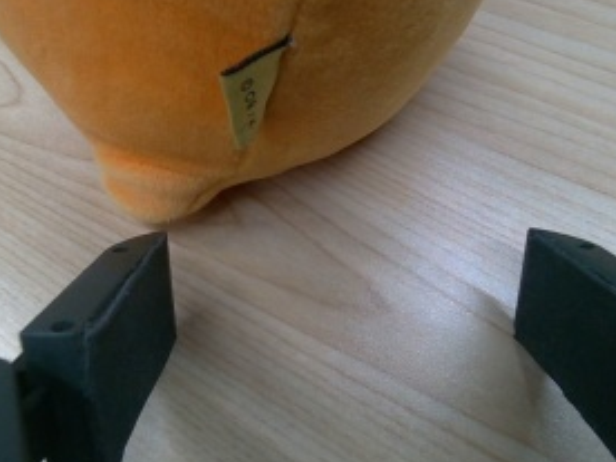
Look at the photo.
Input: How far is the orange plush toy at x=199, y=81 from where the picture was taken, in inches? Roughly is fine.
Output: 3 in
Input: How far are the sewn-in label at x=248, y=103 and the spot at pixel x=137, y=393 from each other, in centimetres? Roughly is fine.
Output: 5 cm
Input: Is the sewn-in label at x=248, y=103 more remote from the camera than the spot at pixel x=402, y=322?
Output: Nope
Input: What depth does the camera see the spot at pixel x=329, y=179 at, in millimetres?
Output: 124 mm
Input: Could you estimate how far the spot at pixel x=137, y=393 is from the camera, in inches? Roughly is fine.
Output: 3 in
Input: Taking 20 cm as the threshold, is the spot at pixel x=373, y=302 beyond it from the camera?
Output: Nope
